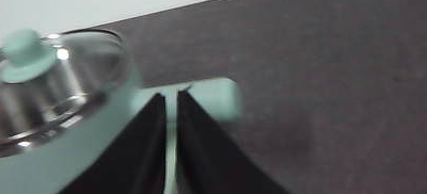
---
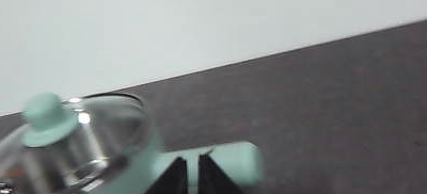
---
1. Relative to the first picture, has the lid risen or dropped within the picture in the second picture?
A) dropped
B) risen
A)
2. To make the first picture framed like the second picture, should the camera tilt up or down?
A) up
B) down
A)
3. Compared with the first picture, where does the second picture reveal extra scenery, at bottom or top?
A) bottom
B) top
B)
